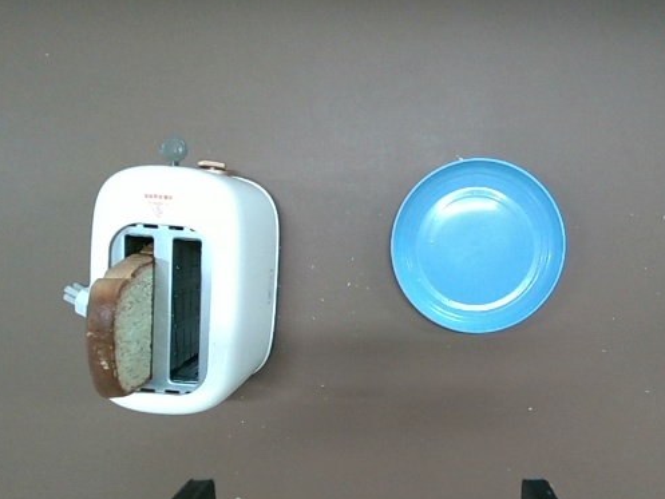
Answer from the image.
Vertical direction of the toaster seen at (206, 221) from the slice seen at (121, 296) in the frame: up
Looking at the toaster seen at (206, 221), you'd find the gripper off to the right in this shot.
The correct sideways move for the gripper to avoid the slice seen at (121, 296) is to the right.
